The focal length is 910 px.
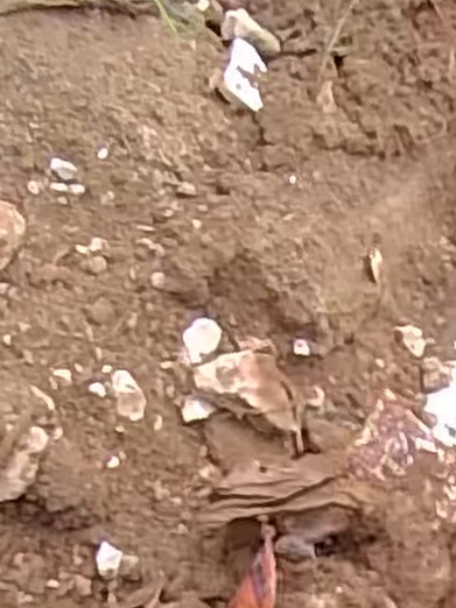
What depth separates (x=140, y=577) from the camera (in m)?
0.496

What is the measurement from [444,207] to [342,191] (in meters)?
0.141

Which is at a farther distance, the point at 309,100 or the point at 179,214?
the point at 309,100

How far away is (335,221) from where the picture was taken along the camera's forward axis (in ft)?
2.054

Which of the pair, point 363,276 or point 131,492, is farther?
point 363,276

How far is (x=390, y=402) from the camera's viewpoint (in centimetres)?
65.9

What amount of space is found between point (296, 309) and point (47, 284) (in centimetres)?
16.5

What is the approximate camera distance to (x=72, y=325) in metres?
0.500

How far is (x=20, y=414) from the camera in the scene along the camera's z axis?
45.2 cm

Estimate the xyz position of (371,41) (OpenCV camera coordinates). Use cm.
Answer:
(10.5, -19.4, 66.8)

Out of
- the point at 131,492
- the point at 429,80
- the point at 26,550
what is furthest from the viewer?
the point at 429,80

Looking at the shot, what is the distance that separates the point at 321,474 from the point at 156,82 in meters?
0.258

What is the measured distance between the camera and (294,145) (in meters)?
0.587

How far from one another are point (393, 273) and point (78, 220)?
0.283 meters

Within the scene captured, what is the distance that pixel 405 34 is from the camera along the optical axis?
0.688 metres

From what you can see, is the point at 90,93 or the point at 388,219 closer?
the point at 90,93

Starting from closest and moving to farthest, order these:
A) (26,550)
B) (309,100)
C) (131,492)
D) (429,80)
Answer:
(26,550), (131,492), (309,100), (429,80)

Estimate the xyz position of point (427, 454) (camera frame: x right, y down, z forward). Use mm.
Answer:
(137, 104, 649)

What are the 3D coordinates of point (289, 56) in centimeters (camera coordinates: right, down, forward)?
(4.4, -17.8, 64.7)

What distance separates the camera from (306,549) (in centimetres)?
53.5

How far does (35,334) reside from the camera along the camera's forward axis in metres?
0.485

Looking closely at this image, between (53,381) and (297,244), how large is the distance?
0.629 ft

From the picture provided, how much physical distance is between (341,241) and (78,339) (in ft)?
0.720
